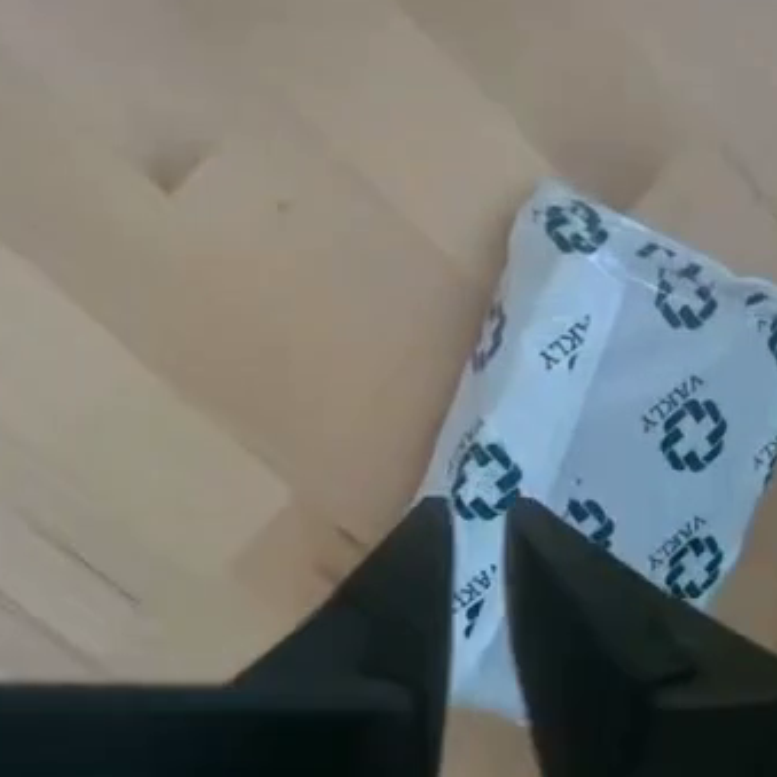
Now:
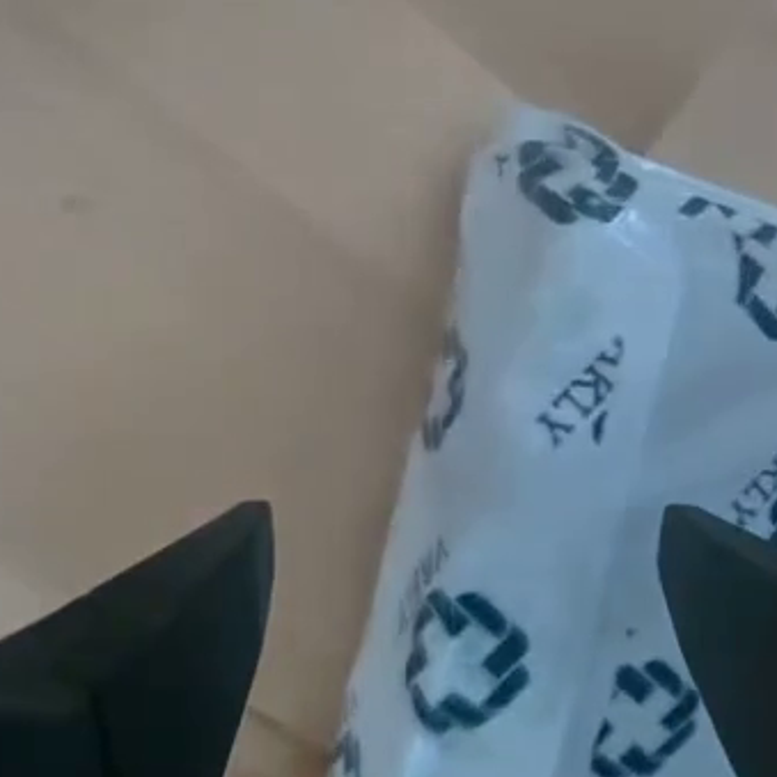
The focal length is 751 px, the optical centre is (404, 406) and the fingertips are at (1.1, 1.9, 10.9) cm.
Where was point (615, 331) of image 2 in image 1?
[586, 312]
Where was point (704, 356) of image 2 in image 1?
[633, 331]
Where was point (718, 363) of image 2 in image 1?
[641, 336]
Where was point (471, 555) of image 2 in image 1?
[496, 425]
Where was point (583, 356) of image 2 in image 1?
[567, 323]
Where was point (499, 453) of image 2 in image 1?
[518, 370]
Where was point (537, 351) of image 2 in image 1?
[543, 319]
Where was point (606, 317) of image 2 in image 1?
[581, 305]
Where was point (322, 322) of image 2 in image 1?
[420, 291]
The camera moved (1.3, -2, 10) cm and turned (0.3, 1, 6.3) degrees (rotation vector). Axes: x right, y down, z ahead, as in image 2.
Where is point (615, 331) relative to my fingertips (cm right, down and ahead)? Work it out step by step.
In image 1: (586, 312)
Lens distortion: small
Without the rotation = (586, 312) rotated by (-0.3, -1, -6.3) degrees = (561, 298)
Shift in x = 561 - 615 = -54 px
Pixels from centre = 561 - 404 = 157 px
Depth = (focal length * move right - pixels from centre * move ahead) / shift = (751 * 1.3 - 157 * 10) / (-54) = (976.3 - 1570) / (-54) = -593.7 / (-54) = 11.0 cm
Right of the camera = (x - centre x) * depth / focal length = (615 - 404) * 11.0 / 751 = 3.1 cm
Down from the camera = (y - centre y) * depth / focal length = (331 - 406) * 11.0 / 751 = -1.1 cm
Offset = (right, down, depth) - fingertips = (3.1, -1.1, 11.0) - (1.1, 1.9, 10.9) = (2.0, -3.0, 0.1) cm
Between the fingers? no
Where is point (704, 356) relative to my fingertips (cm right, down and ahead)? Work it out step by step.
In image 1: (633, 331)
Lens distortion: small
Without the rotation = (633, 331) rotated by (-0.3, -1, -6.3) degrees = (609, 312)
Shift in x = 609 - 704 = -95 px
Pixels from centre = 609 - 404 = 205 px
Depth = (focal length * move right - pixels from centre * move ahead) / shift = (751 * 1.3 - 205 * 10) / (-95) = (976.3 - 2050) / (-95) = -1073.7 / (-95) = 11.3 cm
Right of the camera = (x - centre x) * depth / focal length = (704 - 404) * 11.3 / 751 = 4.5 cm
Down from the camera = (y - centre y) * depth / focal length = (356 - 406) * 11.3 / 751 = -0.8 cm
Offset = (right, down, depth) - fingertips = (4.5, -0.8, 11.3) - (1.1, 1.9, 10.9) = (3.4, -2.7, 0.4) cm
Between the fingers? no
